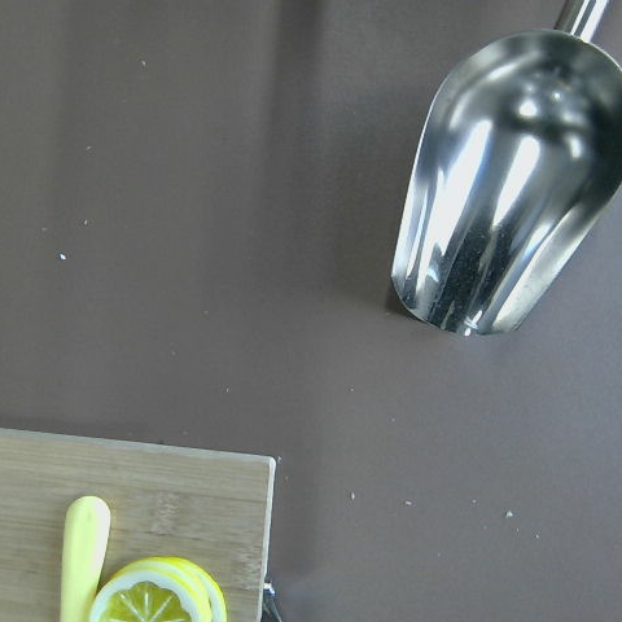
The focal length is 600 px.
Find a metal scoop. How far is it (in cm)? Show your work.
Location: (530, 132)
Opposite edges: (413, 314), (590, 43)
Size in the image = sqrt((590 - 413)**2 + (314 - 43)**2) = 324 px
Real size ~ 15.0 cm
Depth = focal length * real size / size in the image = 600 * 15.0 / 324 = 27.8 cm
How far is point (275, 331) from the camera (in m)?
0.33
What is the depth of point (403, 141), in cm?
32.7
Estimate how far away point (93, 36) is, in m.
0.34
